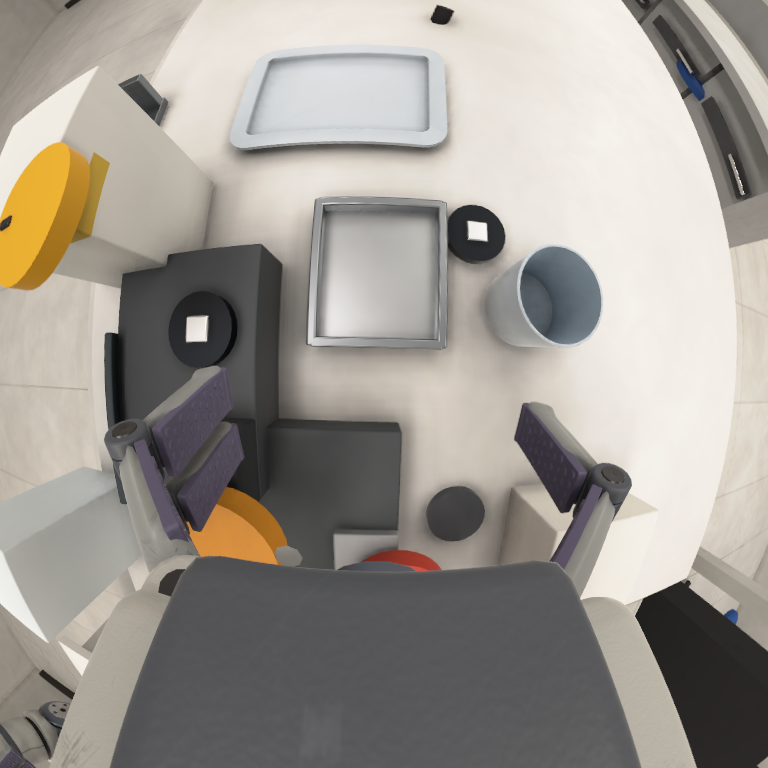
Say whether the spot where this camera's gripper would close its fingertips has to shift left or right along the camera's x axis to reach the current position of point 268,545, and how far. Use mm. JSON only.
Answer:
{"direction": "left", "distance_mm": 51}

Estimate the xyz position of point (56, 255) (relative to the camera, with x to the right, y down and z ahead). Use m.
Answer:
(-0.135, -0.053, 0.080)

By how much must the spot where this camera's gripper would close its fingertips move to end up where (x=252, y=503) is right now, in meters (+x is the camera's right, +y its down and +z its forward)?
(-0.063, 0.046, 0.017)

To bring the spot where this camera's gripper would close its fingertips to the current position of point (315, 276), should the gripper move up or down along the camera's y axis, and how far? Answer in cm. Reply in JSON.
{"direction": "up", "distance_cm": 9.5}

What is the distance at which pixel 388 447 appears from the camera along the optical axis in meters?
0.234

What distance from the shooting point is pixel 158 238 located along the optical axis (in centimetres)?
18.2

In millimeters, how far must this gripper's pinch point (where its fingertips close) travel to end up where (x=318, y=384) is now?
142

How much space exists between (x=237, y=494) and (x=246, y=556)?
0.105 ft

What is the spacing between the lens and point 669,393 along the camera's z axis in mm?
274

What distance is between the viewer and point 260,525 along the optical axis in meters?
0.140

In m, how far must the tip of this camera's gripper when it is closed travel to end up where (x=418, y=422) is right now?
0.141

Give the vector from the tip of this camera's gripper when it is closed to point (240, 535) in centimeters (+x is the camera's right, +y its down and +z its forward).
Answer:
(-6.5, 5.7, 0.2)

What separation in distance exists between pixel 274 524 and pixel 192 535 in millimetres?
44

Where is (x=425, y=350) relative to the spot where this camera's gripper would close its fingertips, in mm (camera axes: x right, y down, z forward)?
(36, -41, 132)

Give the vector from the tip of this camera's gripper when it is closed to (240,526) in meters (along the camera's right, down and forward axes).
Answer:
(-0.064, 0.052, 0.002)

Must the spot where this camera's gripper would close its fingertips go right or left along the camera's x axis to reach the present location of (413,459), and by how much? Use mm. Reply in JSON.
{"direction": "right", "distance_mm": 28}

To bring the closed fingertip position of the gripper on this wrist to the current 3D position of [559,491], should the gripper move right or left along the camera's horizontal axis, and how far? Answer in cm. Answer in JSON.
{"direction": "right", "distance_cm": 6.2}

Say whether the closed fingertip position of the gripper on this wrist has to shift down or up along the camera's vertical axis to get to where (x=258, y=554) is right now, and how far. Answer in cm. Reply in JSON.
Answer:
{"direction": "down", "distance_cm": 6.7}

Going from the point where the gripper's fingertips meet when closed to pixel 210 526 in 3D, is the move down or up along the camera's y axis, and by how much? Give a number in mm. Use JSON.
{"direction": "down", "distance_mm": 55}

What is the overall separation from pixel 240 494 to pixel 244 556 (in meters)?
0.032
